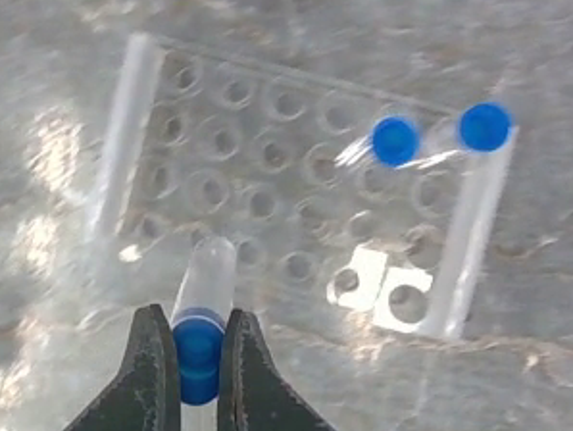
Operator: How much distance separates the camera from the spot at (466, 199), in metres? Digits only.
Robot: 0.288
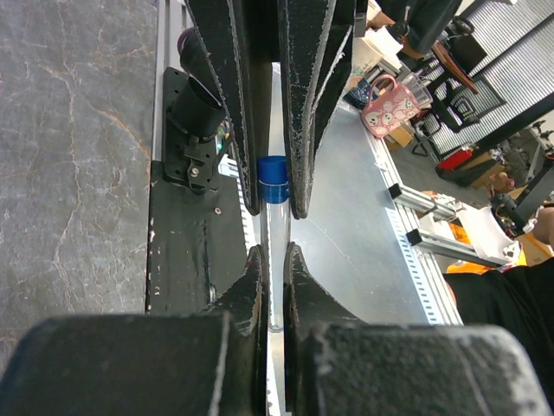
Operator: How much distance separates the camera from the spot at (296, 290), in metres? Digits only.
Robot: 0.093
